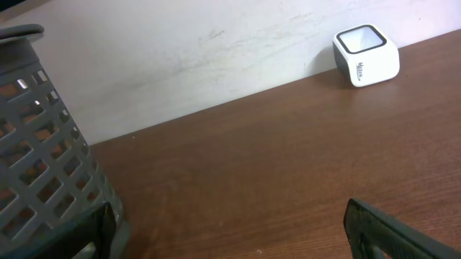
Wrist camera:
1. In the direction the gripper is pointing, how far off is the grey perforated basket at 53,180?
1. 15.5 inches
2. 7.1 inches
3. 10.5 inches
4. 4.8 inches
4. 4.8 inches
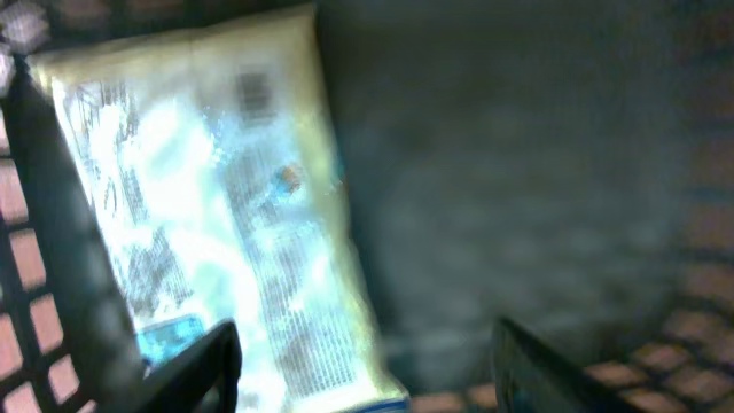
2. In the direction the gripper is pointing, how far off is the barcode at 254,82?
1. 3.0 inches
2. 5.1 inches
2. 5.1 inches
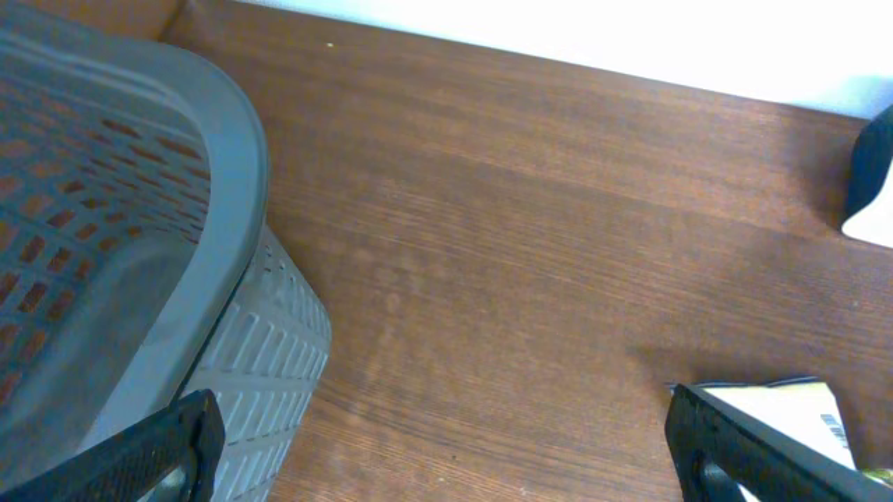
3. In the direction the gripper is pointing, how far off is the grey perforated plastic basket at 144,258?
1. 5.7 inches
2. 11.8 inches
2. 11.8 inches
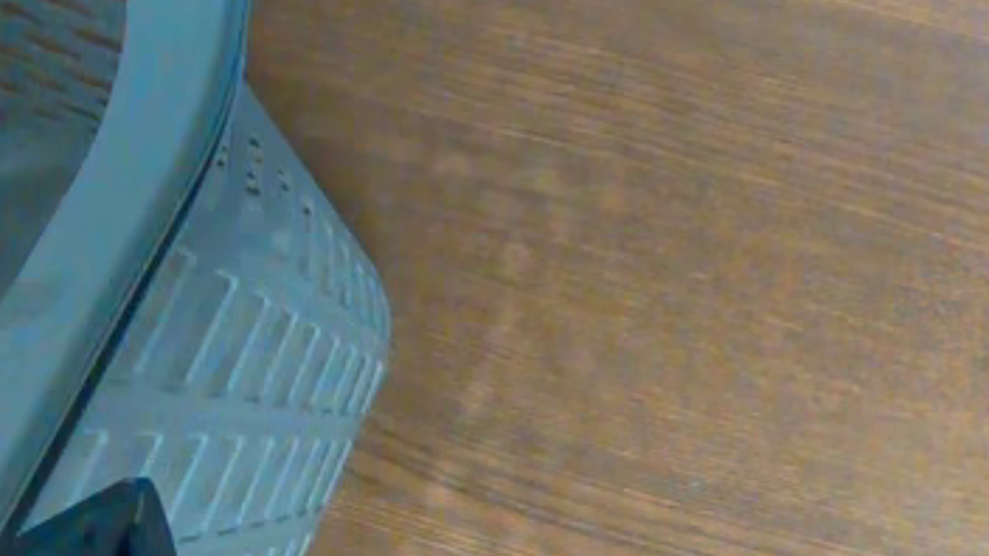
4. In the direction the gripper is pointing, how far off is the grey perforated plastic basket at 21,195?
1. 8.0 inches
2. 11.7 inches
2. 11.7 inches
